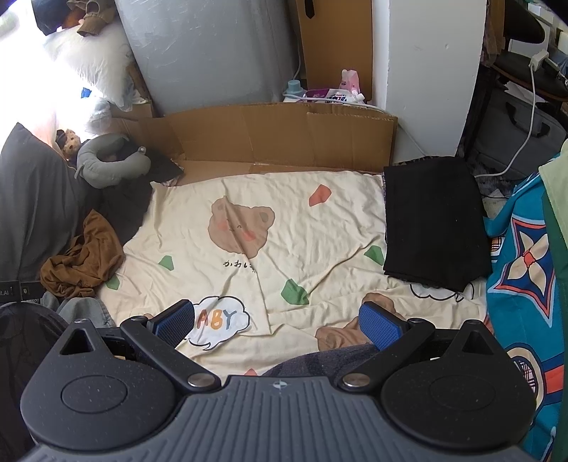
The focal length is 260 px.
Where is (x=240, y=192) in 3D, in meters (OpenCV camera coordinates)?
(-0.130, -0.148, 0.780)

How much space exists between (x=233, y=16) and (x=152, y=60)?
31.6cm

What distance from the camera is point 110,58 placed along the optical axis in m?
0.561

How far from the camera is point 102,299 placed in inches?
24.71

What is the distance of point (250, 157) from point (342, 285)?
1.777 ft

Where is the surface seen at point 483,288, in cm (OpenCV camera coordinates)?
(46.9, 10.8, 48.5)

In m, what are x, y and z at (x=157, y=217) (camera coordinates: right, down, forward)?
(-0.394, -0.077, 0.761)

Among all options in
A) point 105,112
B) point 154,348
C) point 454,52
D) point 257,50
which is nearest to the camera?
point 154,348

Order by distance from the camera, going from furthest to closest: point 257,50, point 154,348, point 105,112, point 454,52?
point 105,112 > point 257,50 > point 454,52 > point 154,348

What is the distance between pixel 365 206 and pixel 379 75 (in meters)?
0.399

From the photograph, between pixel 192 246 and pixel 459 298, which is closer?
pixel 459 298

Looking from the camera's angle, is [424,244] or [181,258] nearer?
[424,244]

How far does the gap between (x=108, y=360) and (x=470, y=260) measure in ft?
2.151

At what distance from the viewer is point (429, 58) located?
0.437 m

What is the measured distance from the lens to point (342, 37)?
675mm

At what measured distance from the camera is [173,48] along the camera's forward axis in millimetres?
587

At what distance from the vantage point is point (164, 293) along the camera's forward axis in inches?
24.87

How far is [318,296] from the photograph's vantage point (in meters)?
0.570

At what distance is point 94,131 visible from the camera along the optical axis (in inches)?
30.40

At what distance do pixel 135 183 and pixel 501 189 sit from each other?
1.224 m

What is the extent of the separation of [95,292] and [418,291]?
34.31 inches

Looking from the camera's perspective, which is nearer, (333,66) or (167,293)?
(167,293)

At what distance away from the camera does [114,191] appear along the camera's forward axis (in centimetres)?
73.3
